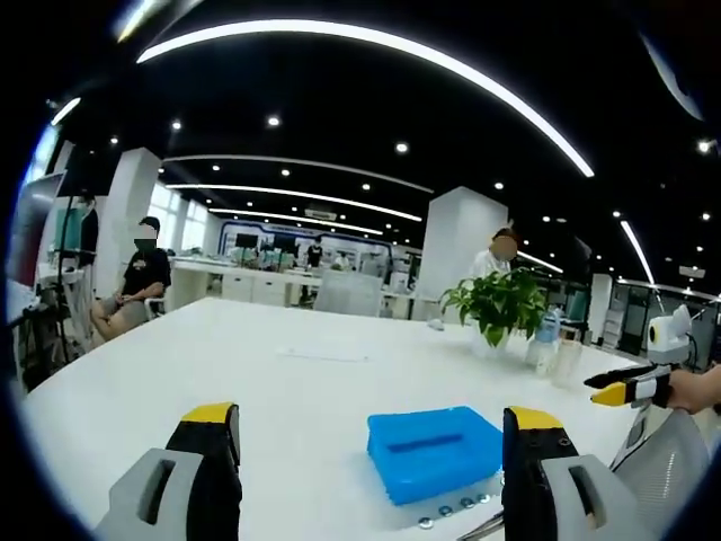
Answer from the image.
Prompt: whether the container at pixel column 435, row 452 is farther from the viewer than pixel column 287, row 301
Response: no

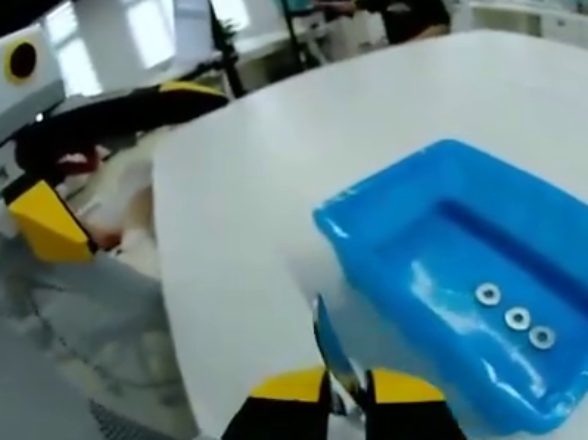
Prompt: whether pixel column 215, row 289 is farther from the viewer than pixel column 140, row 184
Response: no

